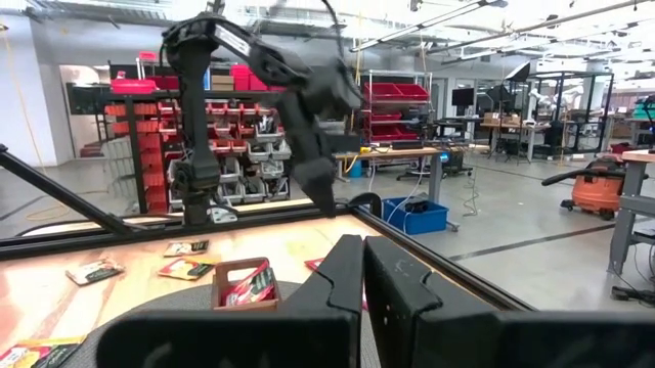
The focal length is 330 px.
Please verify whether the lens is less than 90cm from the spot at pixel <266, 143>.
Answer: Nope.
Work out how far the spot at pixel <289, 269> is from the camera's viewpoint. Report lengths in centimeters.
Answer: Approximately 55cm.
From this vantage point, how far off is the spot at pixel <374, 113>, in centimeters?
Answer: Approximately 375cm.
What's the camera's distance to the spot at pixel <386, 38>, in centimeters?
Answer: Approximately 488cm.
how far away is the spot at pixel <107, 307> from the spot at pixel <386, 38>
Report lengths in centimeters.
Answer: Approximately 514cm.
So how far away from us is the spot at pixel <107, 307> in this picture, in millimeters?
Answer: Approximately 446mm.
